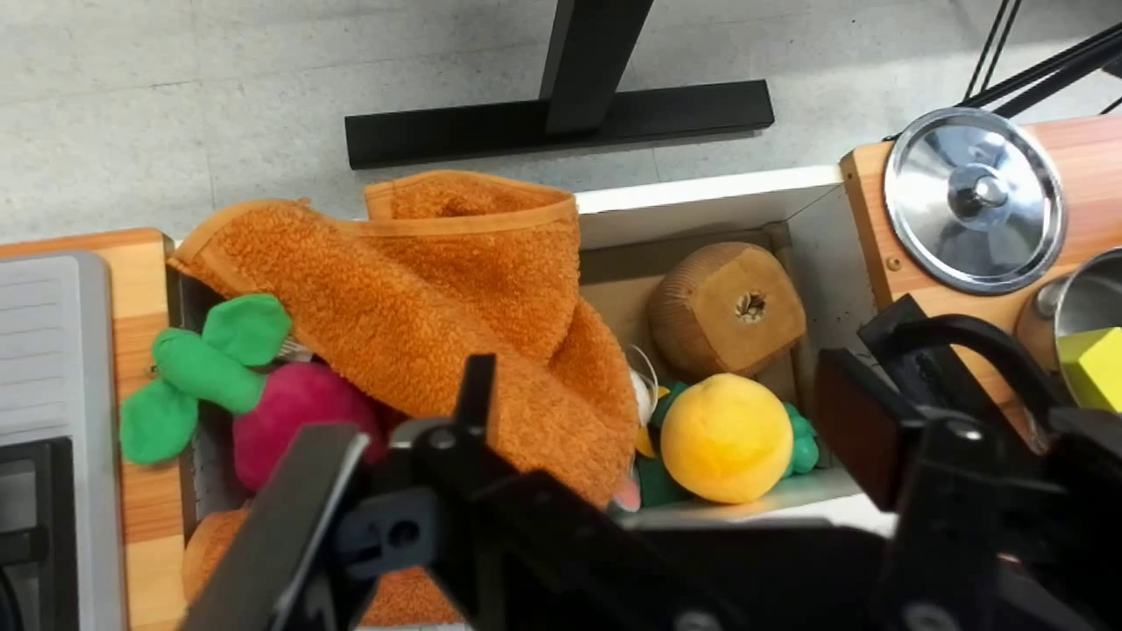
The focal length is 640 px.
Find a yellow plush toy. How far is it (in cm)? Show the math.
Location: (727, 438)
Opposite edges: (660, 434), (794, 443)
Size in pixels = sqrt((794 - 660)^2 + (443 - 434)^2) = 134 px
True size ≈ 6.5 cm
Depth = focal length * true size / size in pixels = 640 * 6.5 / 134 = 31.0 cm
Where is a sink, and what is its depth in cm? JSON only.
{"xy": [701, 187], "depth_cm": 32.8}
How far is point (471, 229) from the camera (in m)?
0.28
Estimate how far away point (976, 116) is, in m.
0.33
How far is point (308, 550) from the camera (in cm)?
8.4
